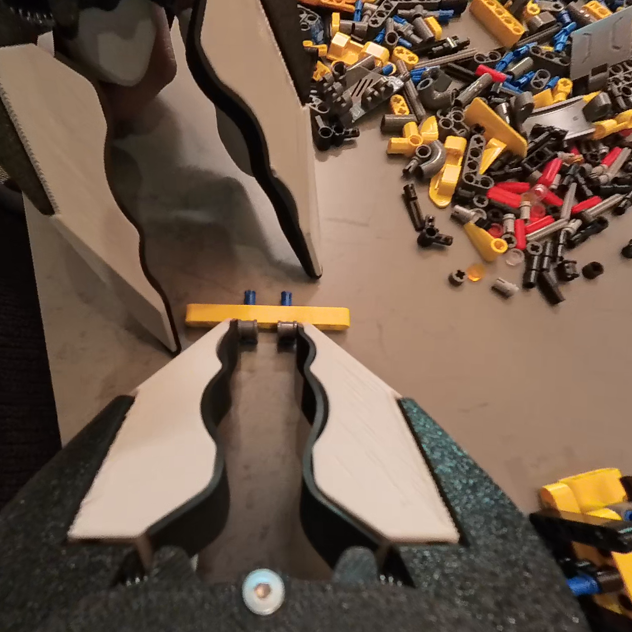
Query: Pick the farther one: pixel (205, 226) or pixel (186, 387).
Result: Pixel (205, 226).
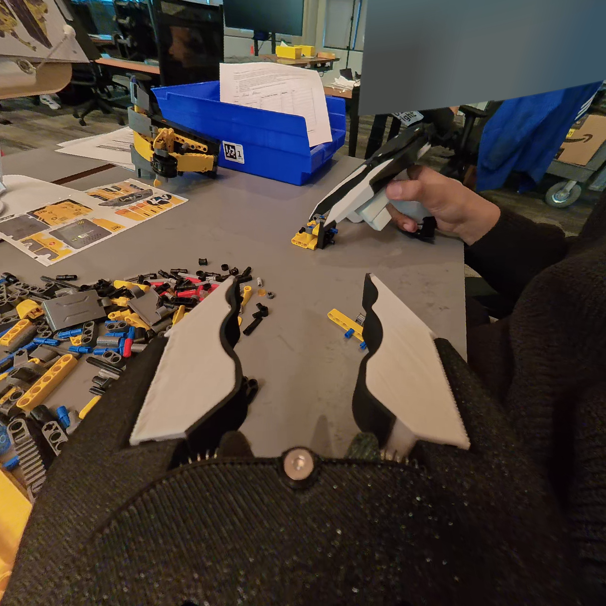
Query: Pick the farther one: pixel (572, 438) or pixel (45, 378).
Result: Pixel (45, 378).
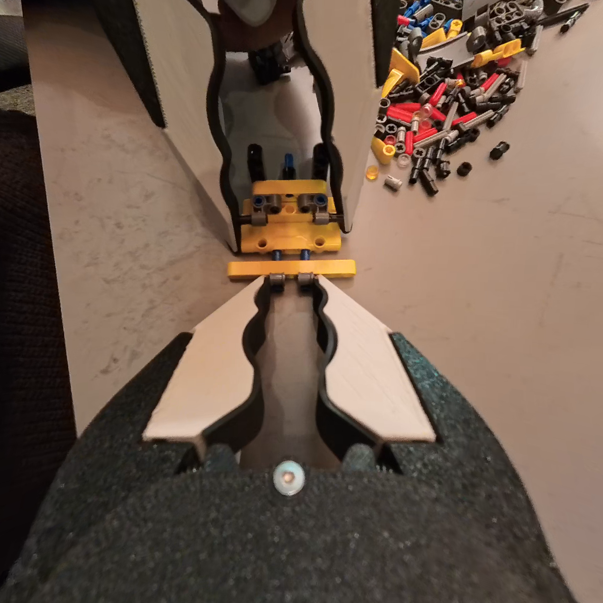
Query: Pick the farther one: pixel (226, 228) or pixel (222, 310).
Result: Pixel (226, 228).
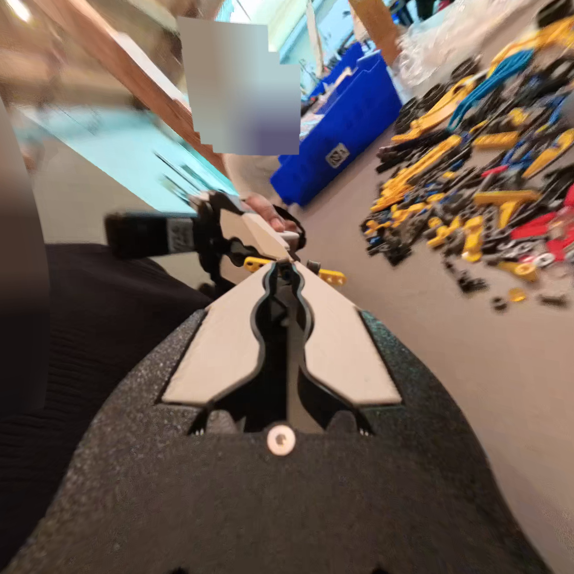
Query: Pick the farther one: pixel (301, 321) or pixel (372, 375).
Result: Pixel (301, 321).
